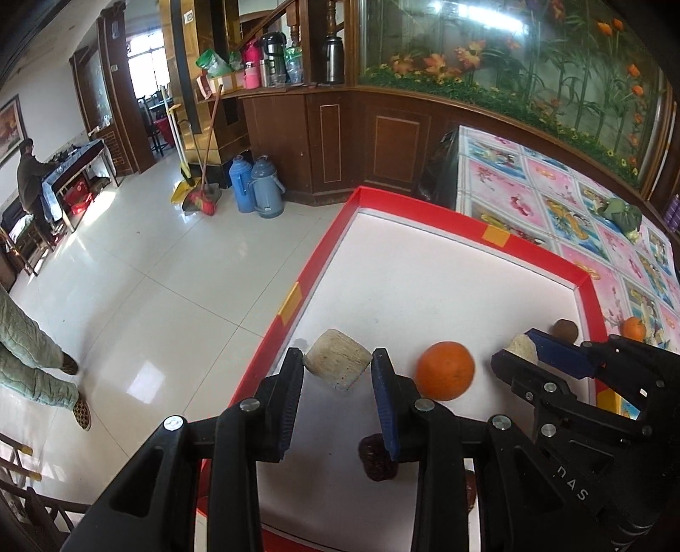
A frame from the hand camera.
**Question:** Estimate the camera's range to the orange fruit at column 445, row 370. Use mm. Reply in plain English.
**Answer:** In camera coordinates, the orange fruit at column 445, row 370 has a depth of 119 mm.

